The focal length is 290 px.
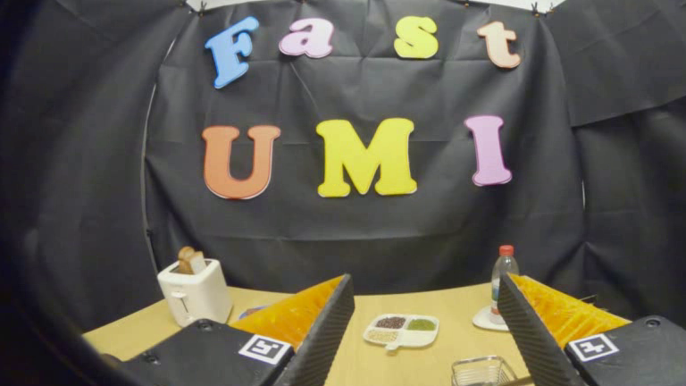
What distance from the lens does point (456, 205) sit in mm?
945

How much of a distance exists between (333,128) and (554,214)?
35.18 inches

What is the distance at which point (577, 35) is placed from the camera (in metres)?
0.677

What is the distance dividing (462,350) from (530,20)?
1455 millimetres

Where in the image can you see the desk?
(408,381)

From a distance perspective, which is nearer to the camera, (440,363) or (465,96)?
(440,363)

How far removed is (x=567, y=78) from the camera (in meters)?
0.801

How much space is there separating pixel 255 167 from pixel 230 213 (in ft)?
0.712

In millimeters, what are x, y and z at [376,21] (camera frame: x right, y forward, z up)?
(86, 974, 786)

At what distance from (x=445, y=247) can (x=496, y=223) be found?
222mm

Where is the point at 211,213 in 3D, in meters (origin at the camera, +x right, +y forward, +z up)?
(-0.507, 1.002, -0.105)

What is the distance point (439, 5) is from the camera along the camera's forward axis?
3.099 ft

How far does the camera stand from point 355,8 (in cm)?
98.6

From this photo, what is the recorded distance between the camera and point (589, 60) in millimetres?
659

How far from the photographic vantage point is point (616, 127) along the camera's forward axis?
606mm

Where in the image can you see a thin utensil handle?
[511,384]

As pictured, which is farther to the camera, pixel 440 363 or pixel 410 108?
pixel 410 108

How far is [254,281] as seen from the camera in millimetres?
987

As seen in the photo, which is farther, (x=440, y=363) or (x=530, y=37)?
(x=530, y=37)
